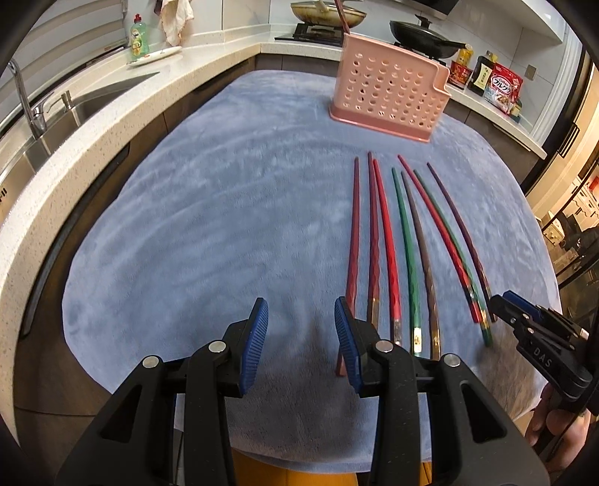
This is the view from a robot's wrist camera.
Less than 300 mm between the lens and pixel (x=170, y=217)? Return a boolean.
true

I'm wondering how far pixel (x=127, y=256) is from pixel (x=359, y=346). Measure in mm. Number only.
196

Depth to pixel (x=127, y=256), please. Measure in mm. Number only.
162

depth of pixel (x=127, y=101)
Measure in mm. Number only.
230

